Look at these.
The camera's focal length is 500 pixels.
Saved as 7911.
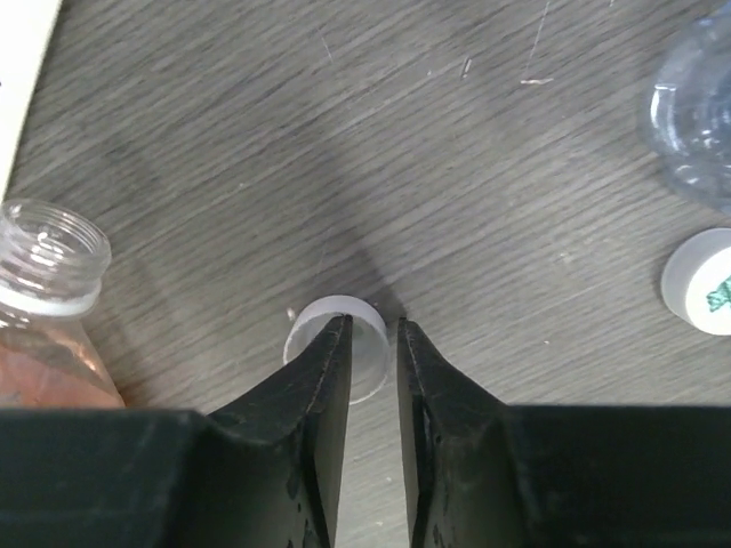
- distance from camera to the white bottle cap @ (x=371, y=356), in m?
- About 0.153 m.
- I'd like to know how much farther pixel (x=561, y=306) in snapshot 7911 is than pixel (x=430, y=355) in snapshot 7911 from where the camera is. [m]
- About 0.041 m.
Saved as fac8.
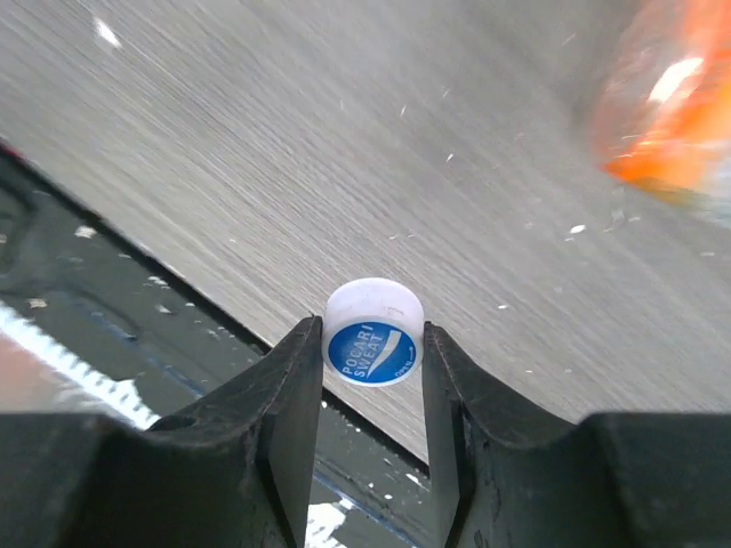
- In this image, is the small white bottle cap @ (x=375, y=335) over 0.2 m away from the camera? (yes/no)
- No.
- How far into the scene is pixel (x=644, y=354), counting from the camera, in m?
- About 0.292 m.
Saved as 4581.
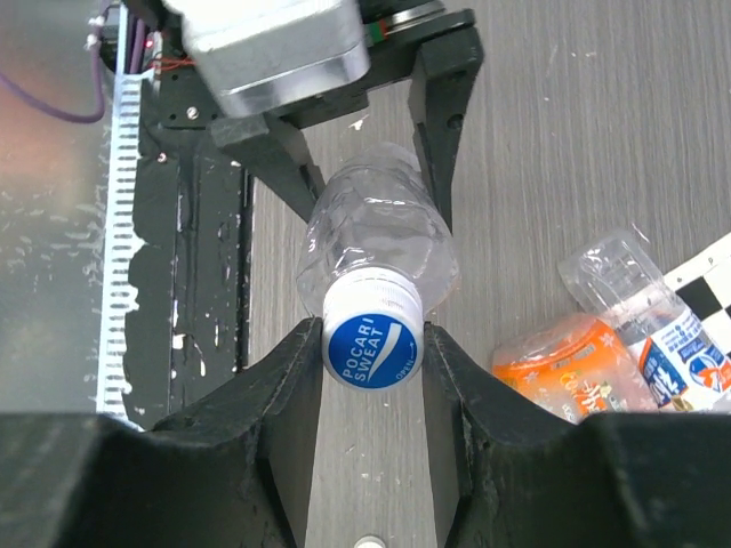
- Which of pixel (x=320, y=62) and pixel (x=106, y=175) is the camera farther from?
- Pixel (x=106, y=175).
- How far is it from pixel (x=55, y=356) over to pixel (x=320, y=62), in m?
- About 0.457 m.
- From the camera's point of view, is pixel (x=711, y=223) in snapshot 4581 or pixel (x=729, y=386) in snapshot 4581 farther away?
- Pixel (x=711, y=223) in snapshot 4581.
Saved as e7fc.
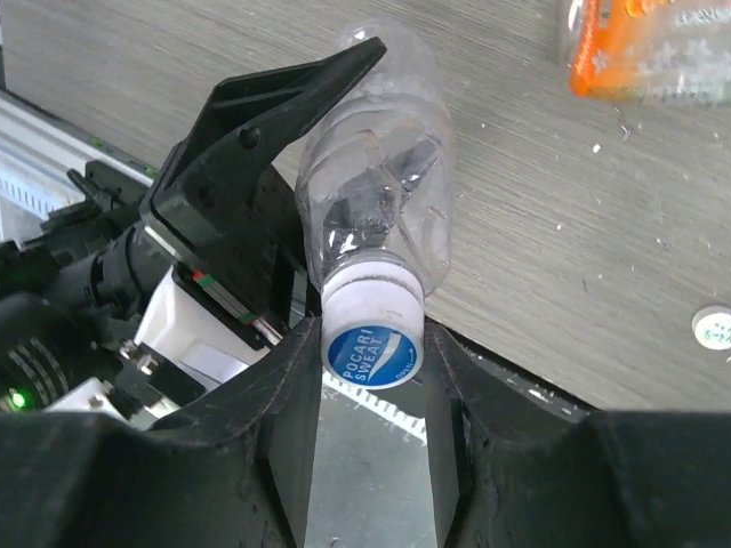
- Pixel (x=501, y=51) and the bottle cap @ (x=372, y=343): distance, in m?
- About 0.281 m.
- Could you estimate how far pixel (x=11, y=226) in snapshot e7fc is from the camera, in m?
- About 0.651 m.
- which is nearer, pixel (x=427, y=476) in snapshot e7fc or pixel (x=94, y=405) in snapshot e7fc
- Pixel (x=94, y=405) in snapshot e7fc.
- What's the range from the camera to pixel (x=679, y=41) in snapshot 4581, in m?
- About 0.485 m.
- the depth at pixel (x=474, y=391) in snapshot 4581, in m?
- About 0.089 m.
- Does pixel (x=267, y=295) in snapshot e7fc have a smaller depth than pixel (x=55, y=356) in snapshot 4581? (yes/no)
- Yes.
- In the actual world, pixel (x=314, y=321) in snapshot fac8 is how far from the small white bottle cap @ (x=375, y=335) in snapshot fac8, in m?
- About 0.018 m.
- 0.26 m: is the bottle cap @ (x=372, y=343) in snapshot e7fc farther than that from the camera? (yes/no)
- No.
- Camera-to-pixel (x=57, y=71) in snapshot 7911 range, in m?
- About 0.129 m.
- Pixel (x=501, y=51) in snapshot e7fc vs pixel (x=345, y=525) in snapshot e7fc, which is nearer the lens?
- Pixel (x=501, y=51) in snapshot e7fc.
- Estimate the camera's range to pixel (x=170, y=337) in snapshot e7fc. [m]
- About 0.164 m.
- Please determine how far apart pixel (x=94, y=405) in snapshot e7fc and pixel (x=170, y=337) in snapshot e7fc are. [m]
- About 0.033 m.
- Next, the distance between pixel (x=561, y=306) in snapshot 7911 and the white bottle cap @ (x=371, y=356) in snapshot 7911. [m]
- About 0.061 m.
